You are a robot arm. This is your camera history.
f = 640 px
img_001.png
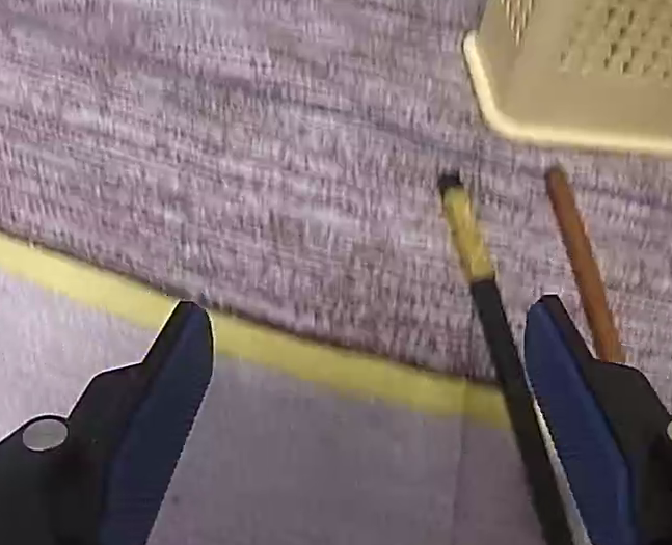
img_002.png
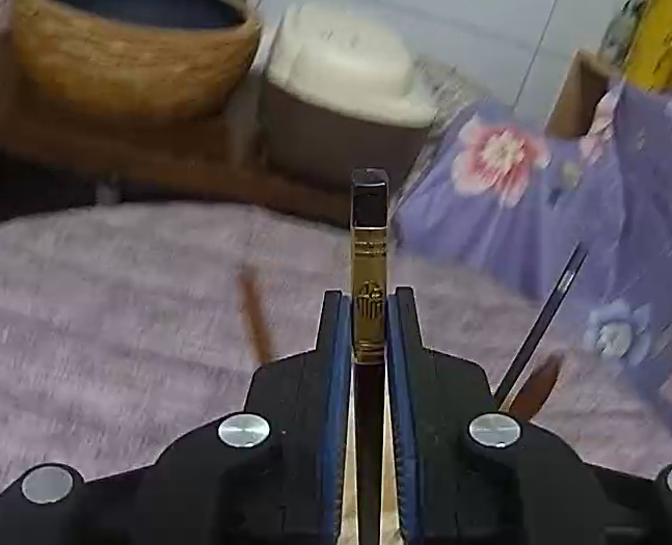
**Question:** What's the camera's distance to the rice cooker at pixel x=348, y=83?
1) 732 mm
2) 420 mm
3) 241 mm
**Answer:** 1

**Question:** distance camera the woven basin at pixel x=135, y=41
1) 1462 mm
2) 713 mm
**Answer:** 2

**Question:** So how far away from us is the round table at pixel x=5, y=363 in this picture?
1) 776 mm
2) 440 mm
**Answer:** 2

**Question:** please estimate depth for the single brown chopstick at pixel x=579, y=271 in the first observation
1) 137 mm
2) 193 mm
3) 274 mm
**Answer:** 2

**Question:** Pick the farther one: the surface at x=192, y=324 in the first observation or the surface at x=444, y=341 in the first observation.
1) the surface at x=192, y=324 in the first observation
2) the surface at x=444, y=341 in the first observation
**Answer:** 2

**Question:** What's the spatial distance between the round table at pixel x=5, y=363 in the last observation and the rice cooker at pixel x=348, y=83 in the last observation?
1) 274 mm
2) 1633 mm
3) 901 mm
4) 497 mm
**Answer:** 4

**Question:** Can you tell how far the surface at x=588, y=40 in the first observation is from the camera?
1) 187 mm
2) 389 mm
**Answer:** 1

